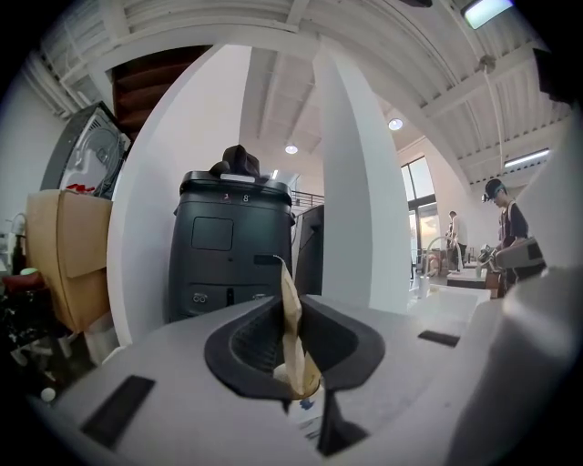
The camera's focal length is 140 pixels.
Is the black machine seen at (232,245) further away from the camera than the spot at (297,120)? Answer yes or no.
No
